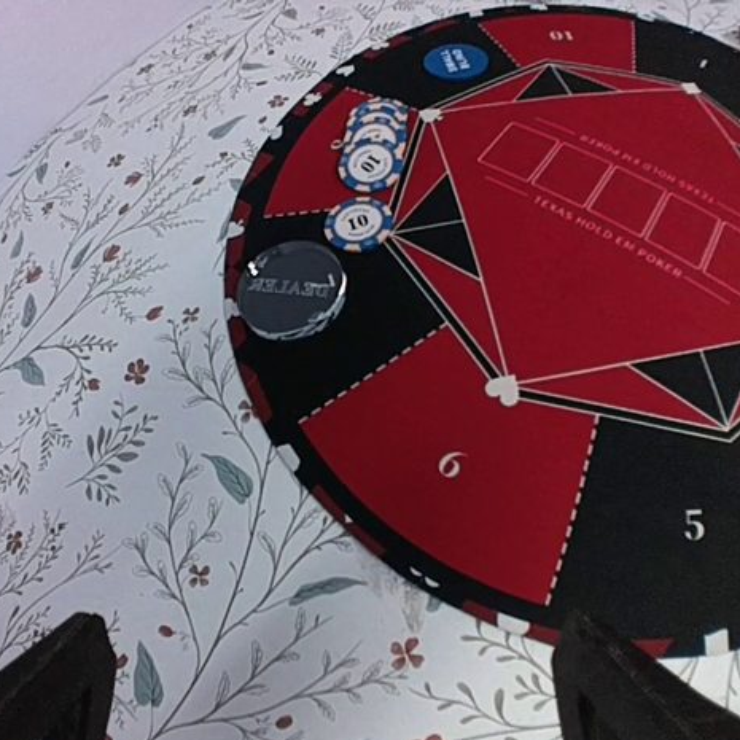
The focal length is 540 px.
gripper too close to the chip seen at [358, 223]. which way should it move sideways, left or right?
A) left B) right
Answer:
A) left
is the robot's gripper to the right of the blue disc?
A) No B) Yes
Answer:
A) No
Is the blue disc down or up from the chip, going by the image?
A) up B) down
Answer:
A) up
